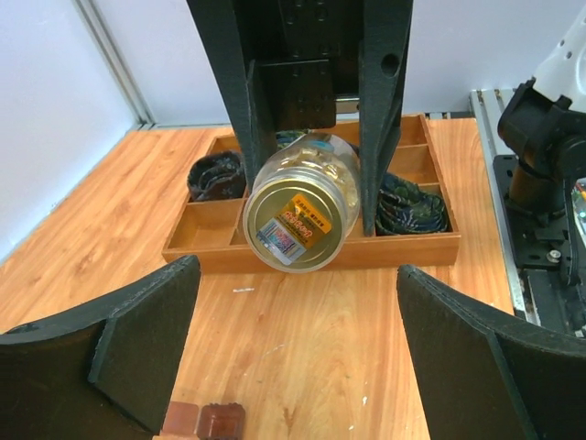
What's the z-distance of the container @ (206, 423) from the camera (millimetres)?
Approximately 311 millimetres
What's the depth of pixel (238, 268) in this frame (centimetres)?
Approximately 44.3 centimetres
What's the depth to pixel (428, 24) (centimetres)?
Approximately 61.1 centimetres
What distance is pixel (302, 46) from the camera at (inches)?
Approximately 7.1 inches
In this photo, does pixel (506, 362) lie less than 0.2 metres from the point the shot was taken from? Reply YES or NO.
YES
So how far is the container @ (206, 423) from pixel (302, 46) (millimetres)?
Approximately 307 millimetres
